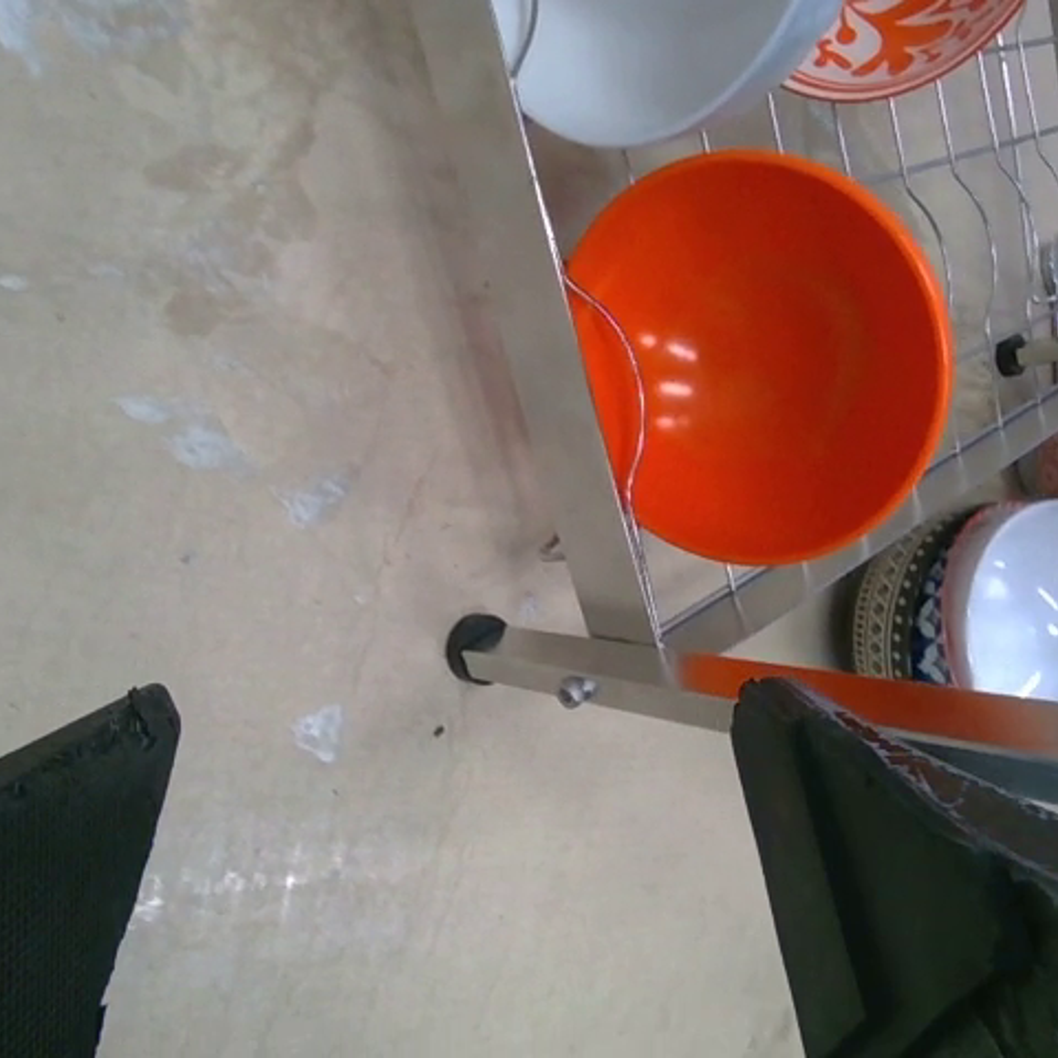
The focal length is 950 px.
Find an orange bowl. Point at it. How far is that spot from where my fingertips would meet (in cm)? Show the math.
Where the fingertips would meet: pixel (471, 698), depth ≈ 14.8 cm
Orange bowl: pixel (757, 274), depth ≈ 26.4 cm
Forward = object depth - fingertip depth = 26.4 - 14.8 = 11.6 cm
Right of the fingertips ≈ 7.4 cm
Down from the fingertips ≈ -9.9 cm
Distance = sqrt(forward^2 + right^2 + down^2) = sqrt(11.6^2 + 7.4^2 + (-9.9)^2) = 17.0 cm
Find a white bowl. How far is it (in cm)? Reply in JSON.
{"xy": [646, 67], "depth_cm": 24.1}
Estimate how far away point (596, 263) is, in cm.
27.6
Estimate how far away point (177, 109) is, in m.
0.25
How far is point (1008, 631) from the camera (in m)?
0.38
